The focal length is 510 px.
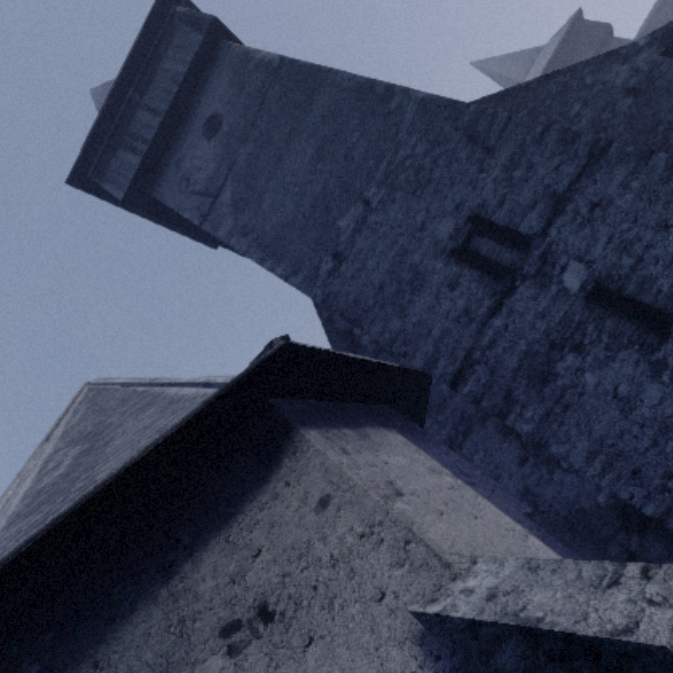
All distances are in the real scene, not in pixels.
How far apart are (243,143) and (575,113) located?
558 cm

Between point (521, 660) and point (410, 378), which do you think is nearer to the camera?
point (521, 660)

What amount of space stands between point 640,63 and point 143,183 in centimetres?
884

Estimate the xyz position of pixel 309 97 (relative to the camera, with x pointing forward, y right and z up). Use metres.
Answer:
(8.15, -0.46, 3.91)

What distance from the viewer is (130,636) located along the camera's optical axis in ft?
12.2

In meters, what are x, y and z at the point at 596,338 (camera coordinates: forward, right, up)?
(5.60, 2.78, 0.00)

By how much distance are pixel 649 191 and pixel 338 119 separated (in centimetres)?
442

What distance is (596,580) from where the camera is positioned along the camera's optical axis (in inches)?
127

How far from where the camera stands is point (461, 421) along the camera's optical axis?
8.75 meters

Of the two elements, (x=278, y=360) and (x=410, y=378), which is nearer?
(x=278, y=360)

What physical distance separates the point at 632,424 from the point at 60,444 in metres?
6.55

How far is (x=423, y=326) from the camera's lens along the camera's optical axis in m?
6.62

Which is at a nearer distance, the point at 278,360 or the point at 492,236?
the point at 278,360

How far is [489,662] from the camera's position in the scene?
10.9 feet

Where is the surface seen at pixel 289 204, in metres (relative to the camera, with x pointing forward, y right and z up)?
(8.04, -0.75, 2.11)

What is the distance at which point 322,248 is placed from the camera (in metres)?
7.60

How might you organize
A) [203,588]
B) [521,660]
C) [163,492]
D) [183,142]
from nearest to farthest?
[521,660] → [203,588] → [163,492] → [183,142]

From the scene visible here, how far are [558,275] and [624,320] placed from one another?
827mm

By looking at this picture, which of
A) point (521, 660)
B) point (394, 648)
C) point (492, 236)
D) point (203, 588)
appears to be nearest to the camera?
point (521, 660)

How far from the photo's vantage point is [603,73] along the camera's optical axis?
27.0 feet

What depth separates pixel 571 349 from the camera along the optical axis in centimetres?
571

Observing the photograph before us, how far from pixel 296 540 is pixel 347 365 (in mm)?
2042

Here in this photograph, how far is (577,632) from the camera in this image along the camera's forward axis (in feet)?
9.48
